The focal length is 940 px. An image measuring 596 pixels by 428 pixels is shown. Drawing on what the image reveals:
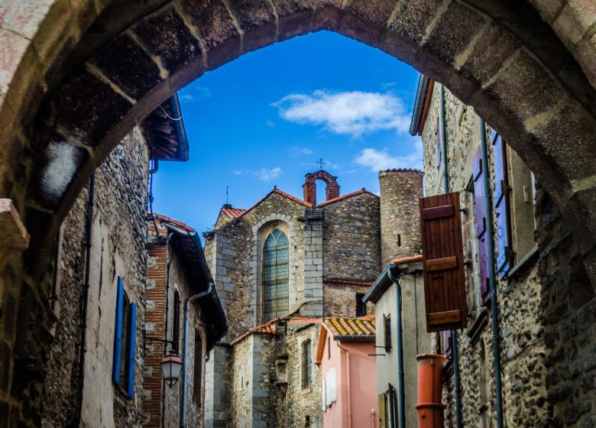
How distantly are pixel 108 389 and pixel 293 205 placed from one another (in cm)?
2805

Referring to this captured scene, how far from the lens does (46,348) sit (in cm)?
543

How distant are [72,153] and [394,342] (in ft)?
48.9

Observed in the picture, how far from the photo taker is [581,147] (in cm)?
496

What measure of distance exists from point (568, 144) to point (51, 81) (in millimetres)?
2676

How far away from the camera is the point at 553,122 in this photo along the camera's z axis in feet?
16.6

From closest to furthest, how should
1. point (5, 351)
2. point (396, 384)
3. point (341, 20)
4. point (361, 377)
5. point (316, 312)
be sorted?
point (5, 351)
point (341, 20)
point (396, 384)
point (361, 377)
point (316, 312)

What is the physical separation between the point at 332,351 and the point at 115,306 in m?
16.2

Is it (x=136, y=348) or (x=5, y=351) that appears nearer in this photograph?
(x=5, y=351)

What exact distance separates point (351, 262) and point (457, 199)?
25229 mm

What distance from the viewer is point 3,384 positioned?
4430 millimetres

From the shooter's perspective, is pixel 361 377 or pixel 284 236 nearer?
pixel 361 377

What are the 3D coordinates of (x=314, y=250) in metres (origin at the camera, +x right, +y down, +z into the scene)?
(0.65, 1.43, 36.94)

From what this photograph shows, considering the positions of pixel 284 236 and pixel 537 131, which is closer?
pixel 537 131

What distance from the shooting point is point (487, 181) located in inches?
414

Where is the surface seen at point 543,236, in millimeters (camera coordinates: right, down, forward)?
(1628, 149, 6227)

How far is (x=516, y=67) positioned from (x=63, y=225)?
4519 mm

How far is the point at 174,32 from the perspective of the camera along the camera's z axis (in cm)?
506

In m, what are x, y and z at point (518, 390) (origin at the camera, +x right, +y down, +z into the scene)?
(2.08, 1.67, 8.84)

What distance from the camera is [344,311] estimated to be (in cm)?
3628

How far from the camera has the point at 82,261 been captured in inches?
358

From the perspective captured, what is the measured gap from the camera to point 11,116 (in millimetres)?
3908

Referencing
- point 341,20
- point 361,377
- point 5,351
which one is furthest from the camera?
point 361,377
